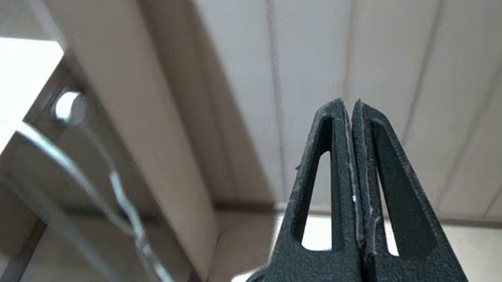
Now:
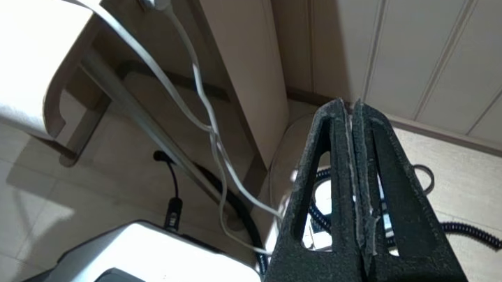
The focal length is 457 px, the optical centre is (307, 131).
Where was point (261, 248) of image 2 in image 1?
out of view
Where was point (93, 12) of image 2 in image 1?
[15, 130]
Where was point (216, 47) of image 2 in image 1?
[132, 158]
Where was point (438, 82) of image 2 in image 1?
hidden
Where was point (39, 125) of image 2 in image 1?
out of view
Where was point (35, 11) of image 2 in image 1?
out of view
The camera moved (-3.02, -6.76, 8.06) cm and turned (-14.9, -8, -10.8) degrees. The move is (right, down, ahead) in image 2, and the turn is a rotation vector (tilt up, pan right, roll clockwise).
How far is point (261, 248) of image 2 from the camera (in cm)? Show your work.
Same point in image 1: out of view, so can't triangulate
Estimated depth ~ 114.9 cm
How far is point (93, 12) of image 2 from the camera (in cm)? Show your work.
Same point in image 1: (15, 130)
Lens distortion: small
Corrected for the turn = (15, 130) rotated by (14.9, 8, 10.8) degrees = (102, -35)
Parallax in y = -35 - 12 = -47 px
Pixels from centre = -35 - 131 = -166 px
Depth = (focal length * move down - pixels from centre * move ahead) / parallax = (457 * (-6.76) - (-166) * 8.06) / (-47) = (-3089.32 - (-1337.96)) / (-47) = -1751.36 / (-47) = 37.3 cm
